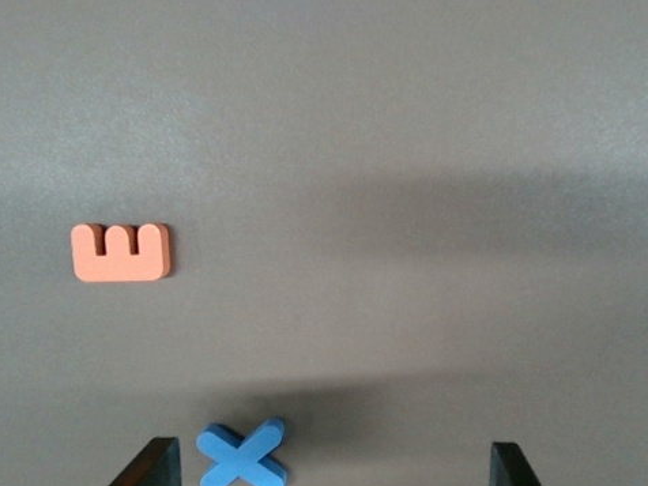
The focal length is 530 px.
Calculate the distance from the point at <454, 101> to the point at <519, 278>. In centimetres, please. Digits only.
=> 7.0
Let me know the depth of the point at <251, 72>. In centimetres, please. Digits only.
=> 19.1
Is the point at <519, 278> more than 8 cm from where the picture was taken? (Y/N)
=> Y
How far back from the lens is the point at <454, 101> in centimetres? Digits only.
=> 18.9
Need depth of the point at <319, 346> from the camera. In centimetres, please. Digits only.
=> 20.1
What's the camera's distance to the point at <552, 441> in centimetres? Digits only.
=> 20.1
What's the range from the camera to the point at <595, 53> in centimetres? Digits only.
=> 18.5
